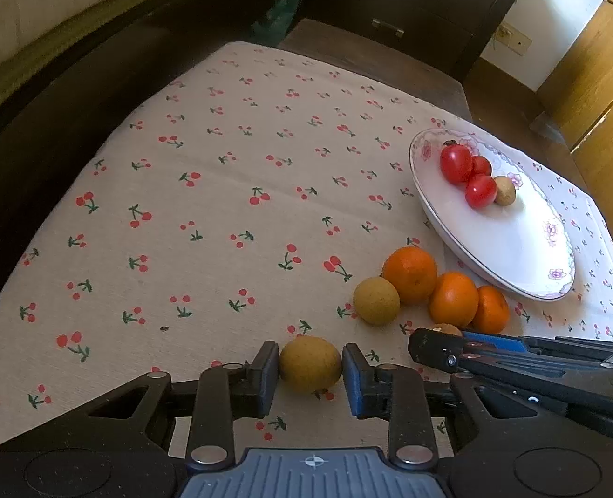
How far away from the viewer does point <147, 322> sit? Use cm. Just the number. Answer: 15.6
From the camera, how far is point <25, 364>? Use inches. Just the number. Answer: 4.7
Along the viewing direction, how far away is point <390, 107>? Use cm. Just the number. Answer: 35.3
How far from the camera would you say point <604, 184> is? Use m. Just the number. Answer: 0.727
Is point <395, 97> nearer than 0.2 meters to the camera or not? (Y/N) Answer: N.
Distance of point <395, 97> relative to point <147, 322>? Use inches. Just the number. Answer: 13.7
